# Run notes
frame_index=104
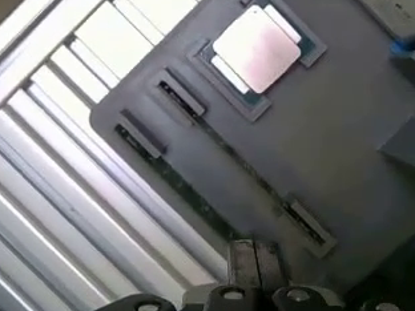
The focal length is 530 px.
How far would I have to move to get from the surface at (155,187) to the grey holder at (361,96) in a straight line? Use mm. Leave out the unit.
141
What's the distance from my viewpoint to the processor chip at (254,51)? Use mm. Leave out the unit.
305
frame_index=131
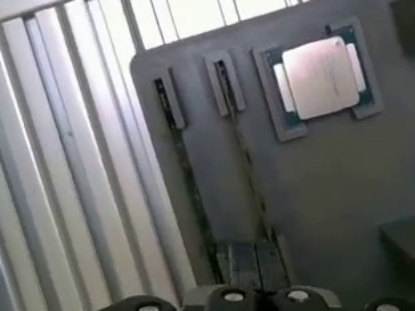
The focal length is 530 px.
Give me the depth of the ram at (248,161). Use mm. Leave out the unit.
318
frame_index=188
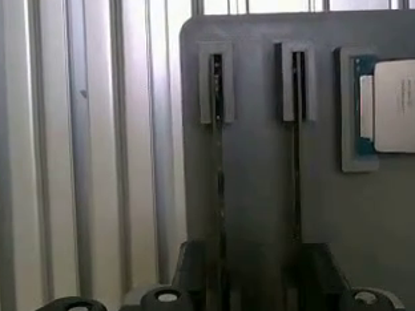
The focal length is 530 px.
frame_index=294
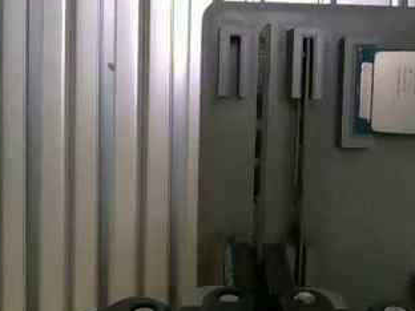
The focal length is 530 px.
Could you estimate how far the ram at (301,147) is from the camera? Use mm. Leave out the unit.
278
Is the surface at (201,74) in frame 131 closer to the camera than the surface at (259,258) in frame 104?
No
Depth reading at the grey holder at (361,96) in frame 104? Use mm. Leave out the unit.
322
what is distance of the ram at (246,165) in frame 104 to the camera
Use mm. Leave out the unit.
327
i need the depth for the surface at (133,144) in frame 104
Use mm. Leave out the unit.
306
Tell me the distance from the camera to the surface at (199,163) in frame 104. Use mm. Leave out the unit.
329
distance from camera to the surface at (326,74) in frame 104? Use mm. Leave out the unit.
320
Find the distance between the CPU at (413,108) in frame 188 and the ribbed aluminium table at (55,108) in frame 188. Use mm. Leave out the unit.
170
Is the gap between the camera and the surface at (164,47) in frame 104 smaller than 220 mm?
No
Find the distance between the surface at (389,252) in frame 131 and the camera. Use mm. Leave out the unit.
327
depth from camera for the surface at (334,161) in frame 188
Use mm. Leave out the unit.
252
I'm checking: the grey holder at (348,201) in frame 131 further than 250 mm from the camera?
Yes
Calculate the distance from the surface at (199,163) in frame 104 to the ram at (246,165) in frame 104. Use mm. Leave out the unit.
30
